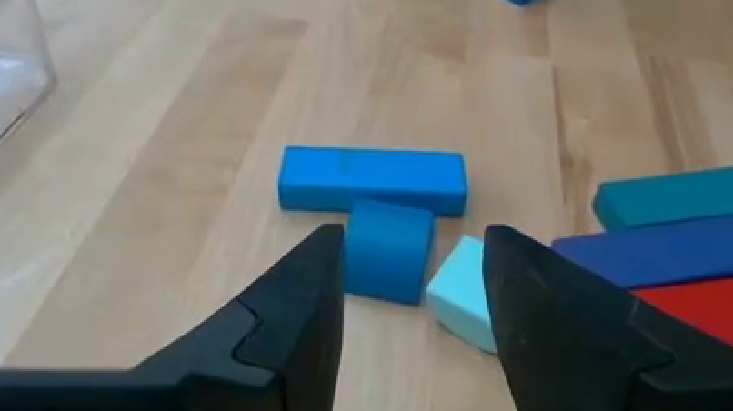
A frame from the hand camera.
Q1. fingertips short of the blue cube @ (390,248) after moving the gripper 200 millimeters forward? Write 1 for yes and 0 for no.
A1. 0

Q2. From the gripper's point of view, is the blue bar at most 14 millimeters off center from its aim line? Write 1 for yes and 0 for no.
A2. 0

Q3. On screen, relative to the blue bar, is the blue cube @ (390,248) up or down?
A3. down

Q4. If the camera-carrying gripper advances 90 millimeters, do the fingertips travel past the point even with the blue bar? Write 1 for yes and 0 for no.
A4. 0

